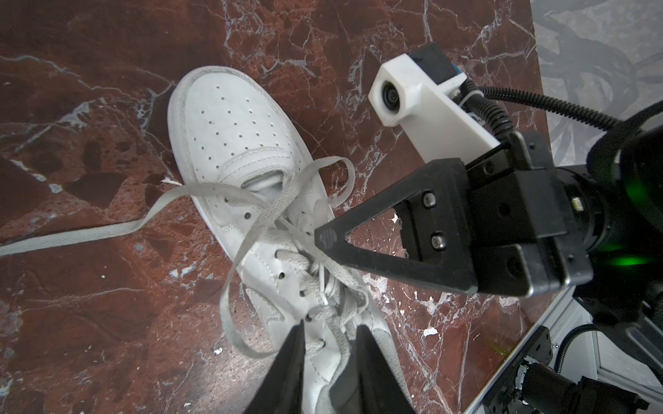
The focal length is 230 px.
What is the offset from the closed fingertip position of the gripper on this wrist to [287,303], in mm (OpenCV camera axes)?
(-24, 1, 39)

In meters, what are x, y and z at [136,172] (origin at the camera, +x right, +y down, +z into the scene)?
(-0.143, -0.023, 0.172)

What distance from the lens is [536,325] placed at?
44.3 cm

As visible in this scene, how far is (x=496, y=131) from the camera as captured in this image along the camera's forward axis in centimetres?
13.2

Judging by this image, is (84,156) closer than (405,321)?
Yes

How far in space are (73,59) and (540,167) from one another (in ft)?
0.92

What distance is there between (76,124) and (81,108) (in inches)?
0.41

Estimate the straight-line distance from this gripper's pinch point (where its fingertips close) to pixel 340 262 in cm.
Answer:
3.8

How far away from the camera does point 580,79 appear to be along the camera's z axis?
44.2 centimetres

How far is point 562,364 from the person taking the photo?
1.573ft

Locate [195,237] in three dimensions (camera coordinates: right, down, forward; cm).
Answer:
(-11.0, 2.4, 18.9)

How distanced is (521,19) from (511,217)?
1.599ft

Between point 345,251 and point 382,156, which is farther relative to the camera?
point 382,156

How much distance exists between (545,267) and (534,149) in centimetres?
4.8

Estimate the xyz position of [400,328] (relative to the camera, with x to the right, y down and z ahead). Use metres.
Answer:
(0.088, 0.143, 0.291)

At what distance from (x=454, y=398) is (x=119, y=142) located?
484 mm

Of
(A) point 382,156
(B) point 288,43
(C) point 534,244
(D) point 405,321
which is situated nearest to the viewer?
(C) point 534,244

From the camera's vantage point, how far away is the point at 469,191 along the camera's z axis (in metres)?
0.12

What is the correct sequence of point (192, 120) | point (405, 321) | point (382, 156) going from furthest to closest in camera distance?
point (405, 321) → point (382, 156) → point (192, 120)

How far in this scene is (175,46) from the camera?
7.08 inches

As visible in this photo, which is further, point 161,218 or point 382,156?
point 382,156

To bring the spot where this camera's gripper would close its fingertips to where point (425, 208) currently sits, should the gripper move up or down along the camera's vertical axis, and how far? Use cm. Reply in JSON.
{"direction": "up", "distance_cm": 5.0}

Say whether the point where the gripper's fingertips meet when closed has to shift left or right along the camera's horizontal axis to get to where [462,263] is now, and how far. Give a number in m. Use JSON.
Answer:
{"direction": "right", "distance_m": 0.066}

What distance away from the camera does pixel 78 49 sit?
156 mm

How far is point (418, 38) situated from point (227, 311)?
1.164ft

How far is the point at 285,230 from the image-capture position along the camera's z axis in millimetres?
140

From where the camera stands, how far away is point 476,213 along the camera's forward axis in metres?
0.12
